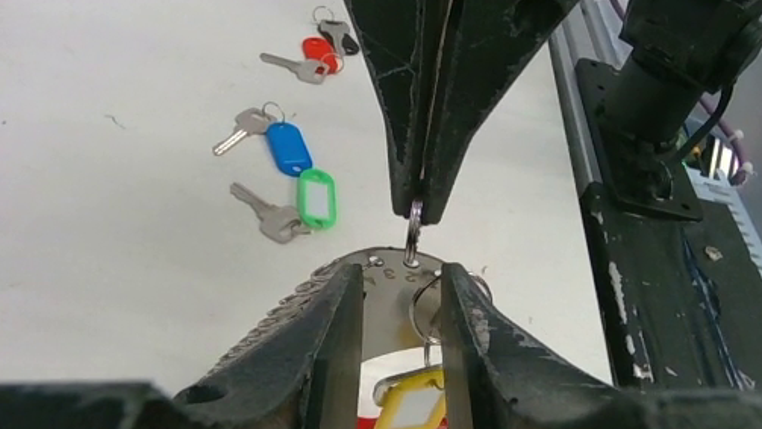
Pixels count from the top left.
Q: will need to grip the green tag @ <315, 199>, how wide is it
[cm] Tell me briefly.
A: 2.3 cm, roughly.
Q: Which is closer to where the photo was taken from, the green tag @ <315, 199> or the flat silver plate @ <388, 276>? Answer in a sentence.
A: The flat silver plate sits closer.
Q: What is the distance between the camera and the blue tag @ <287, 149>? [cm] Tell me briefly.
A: 37.3 cm from the camera.
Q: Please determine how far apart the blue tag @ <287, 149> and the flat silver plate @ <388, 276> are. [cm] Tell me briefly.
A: approx 23.3 cm
